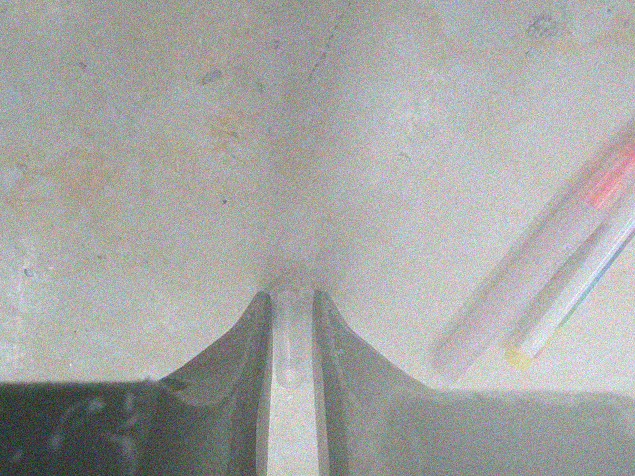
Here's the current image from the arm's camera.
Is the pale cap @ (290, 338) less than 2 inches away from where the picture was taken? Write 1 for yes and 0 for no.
0
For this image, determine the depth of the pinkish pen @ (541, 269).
~5 inches
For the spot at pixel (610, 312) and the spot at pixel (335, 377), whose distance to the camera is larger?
the spot at pixel (610, 312)
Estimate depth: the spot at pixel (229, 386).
~3 inches
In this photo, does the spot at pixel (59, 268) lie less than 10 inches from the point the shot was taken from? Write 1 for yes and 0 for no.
1
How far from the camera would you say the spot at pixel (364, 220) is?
~5 inches
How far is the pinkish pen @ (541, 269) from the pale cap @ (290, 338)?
~3 inches
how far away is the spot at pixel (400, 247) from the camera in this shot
~5 inches
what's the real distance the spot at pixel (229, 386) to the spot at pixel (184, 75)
~3 inches
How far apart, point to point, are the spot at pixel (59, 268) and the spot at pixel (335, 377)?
~5 inches
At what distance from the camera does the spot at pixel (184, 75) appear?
~4 inches
